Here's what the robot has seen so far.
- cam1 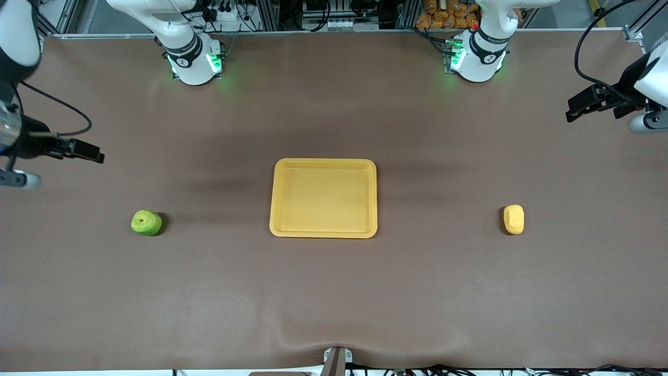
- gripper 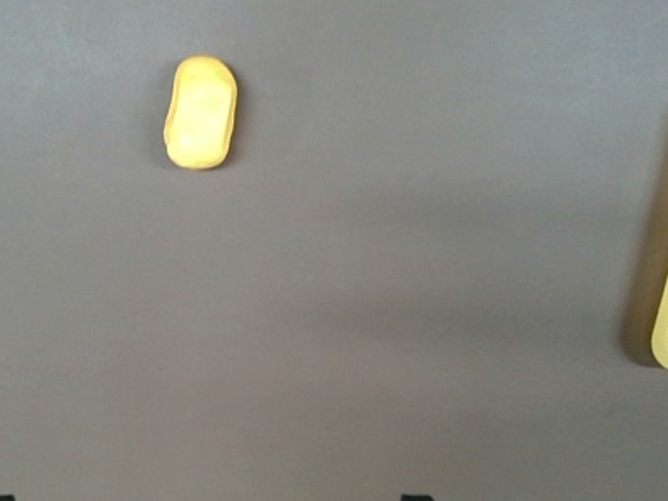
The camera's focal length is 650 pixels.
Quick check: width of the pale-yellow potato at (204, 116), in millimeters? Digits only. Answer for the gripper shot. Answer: 57
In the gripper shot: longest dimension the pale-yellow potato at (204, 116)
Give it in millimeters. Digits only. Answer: 94
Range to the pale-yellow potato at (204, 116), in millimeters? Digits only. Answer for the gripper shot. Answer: 533
